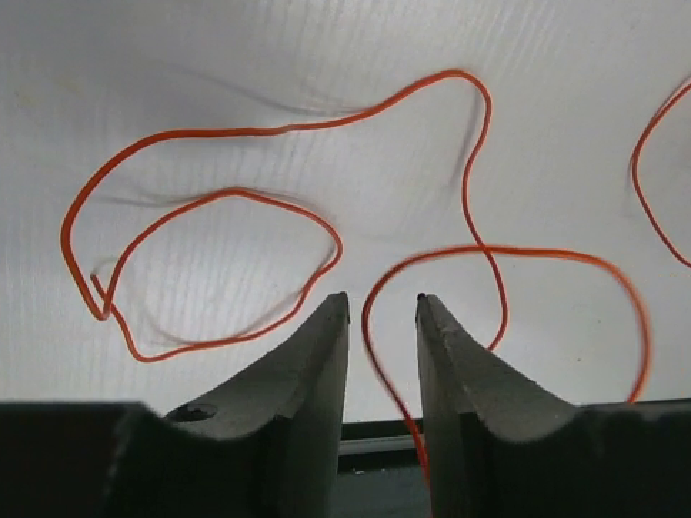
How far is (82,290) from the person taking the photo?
0.187 m

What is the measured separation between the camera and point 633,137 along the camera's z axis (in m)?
0.219

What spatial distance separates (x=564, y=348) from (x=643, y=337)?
2.32 inches

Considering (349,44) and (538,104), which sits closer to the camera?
(349,44)

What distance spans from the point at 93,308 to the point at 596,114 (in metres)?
0.194

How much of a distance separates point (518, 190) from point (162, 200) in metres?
0.132

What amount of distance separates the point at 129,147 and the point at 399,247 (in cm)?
10.2

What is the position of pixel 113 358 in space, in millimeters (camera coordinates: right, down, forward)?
(-83, 36, 209)

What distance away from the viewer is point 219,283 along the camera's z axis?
0.662ft

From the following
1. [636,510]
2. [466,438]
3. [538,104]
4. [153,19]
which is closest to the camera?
[636,510]

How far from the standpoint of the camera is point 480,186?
21.0cm

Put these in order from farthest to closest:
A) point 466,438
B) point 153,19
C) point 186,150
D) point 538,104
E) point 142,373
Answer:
point 142,373, point 538,104, point 186,150, point 153,19, point 466,438

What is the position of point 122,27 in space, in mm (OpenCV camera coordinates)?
(-57, -59, 144)

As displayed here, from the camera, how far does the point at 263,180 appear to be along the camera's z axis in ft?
0.599

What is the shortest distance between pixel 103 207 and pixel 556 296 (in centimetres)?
20.1

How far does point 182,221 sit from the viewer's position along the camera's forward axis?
0.183m

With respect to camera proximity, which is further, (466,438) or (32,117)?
(32,117)

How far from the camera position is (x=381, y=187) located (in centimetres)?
19.7

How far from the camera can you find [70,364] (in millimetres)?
205

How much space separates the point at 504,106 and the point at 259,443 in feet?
0.546

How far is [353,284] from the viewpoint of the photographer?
8.72 inches

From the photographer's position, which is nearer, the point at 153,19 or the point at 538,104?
the point at 153,19

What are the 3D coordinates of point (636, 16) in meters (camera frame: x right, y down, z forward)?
(0.102, -0.085, 0.185)
